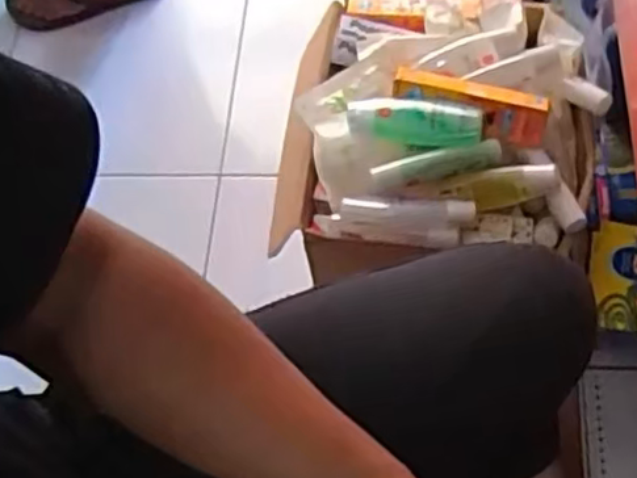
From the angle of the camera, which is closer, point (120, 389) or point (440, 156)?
point (120, 389)

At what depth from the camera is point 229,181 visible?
1.289m

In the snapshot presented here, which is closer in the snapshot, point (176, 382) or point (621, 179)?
point (176, 382)

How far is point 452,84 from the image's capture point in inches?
32.36

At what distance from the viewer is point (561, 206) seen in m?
0.789

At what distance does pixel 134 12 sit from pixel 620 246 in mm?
1041

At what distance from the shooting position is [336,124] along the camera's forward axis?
825 millimetres

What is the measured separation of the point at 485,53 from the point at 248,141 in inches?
38.87

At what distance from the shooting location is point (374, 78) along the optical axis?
86.7 cm

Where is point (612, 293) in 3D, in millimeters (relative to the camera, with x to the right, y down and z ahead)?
(333, 62, 878)

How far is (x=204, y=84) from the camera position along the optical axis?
5.489ft

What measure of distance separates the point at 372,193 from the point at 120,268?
0.408 metres

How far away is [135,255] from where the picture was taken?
459 mm

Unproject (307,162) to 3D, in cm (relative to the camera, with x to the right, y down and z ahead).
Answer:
(-1.1, -8.2, 85.9)

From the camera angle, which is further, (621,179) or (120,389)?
(621,179)

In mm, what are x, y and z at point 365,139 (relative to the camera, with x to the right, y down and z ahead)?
(48, -101, 810)

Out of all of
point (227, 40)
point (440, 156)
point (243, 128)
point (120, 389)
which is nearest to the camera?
point (120, 389)

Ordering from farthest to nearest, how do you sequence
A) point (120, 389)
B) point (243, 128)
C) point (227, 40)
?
1. point (243, 128)
2. point (227, 40)
3. point (120, 389)

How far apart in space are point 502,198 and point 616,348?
30.6 centimetres

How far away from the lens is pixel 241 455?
0.480 meters

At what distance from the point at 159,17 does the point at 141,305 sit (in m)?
1.189

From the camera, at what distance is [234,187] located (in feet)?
4.243

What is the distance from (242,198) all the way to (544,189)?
616mm
